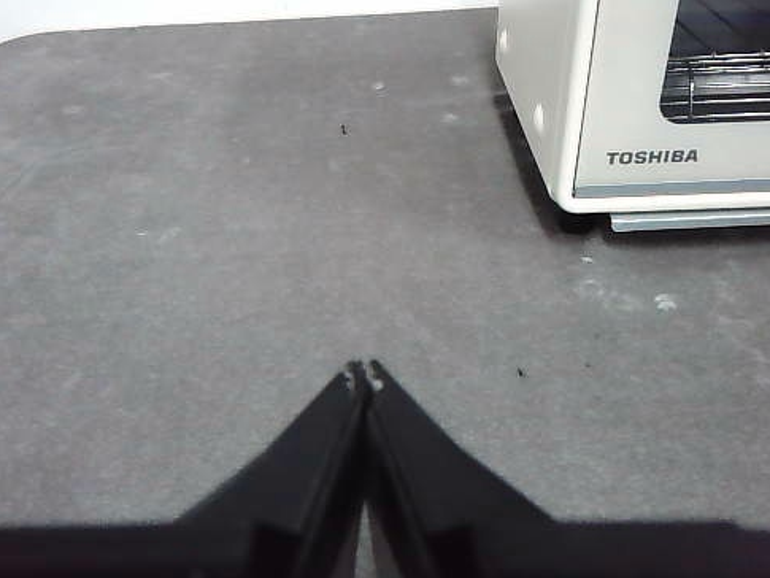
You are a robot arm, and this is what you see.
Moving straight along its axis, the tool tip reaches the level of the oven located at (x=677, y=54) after 9 in.
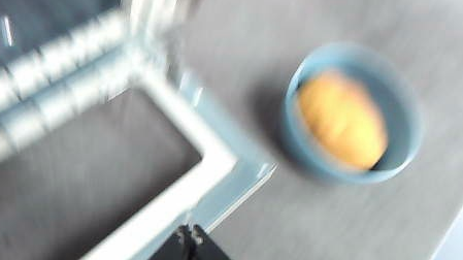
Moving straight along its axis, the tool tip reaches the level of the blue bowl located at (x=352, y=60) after 13 in.
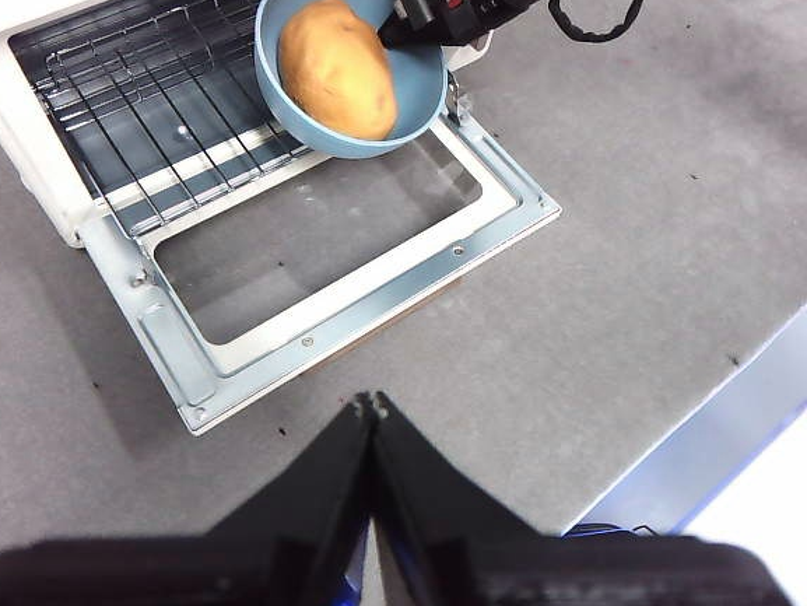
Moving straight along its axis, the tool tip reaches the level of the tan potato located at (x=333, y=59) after 12 in.
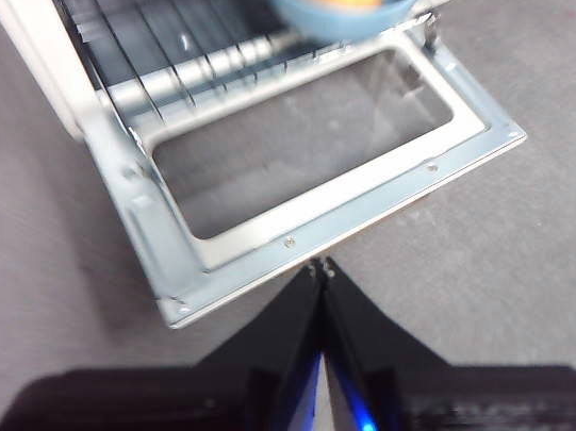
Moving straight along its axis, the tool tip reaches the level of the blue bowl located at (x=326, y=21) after 9 in.
